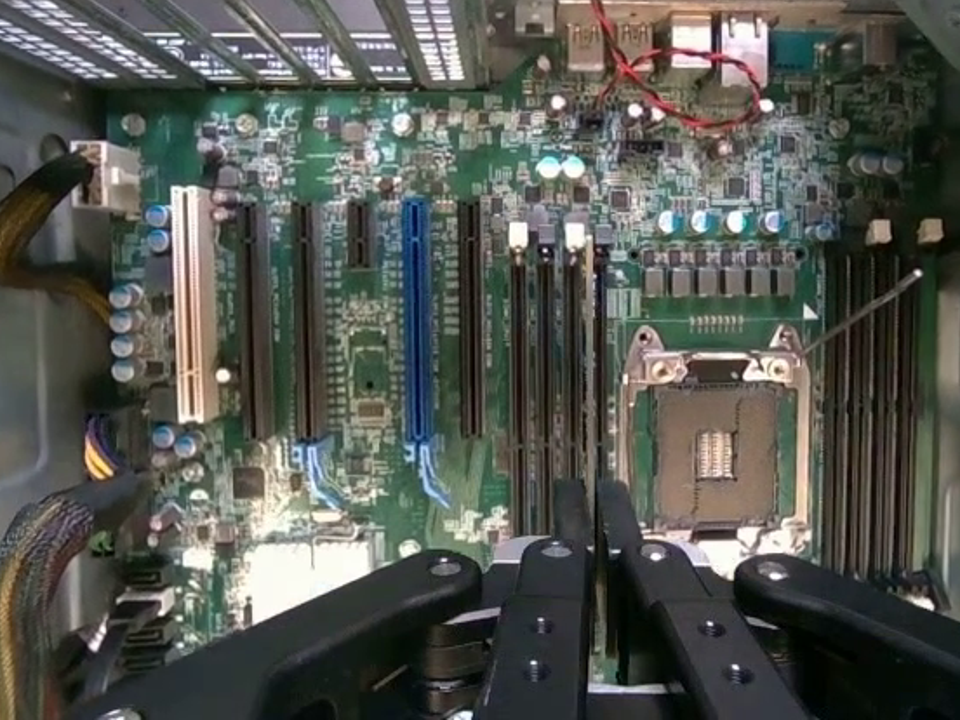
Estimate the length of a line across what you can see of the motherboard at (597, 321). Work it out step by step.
True span ≈ 31.9 cm
Opposite edges: (113, 375), (933, 285)
Span in pixels = √((933 − 113)² + (375 − 285)²) = 825 px
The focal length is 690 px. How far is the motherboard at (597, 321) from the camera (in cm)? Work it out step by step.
Distance from the camera = focal length × true span ÷ span in pixels = 690 × 31.9 ÷ 825 = 26.7 cm
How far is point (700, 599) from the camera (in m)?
0.094
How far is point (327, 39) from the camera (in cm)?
21.0
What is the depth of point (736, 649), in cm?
8.0
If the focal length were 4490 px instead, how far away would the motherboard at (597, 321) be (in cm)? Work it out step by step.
Distance from the camera = focal length × true span ÷ span in pixels = 4490 × 31.9 ÷ 825 = 173.6 cm
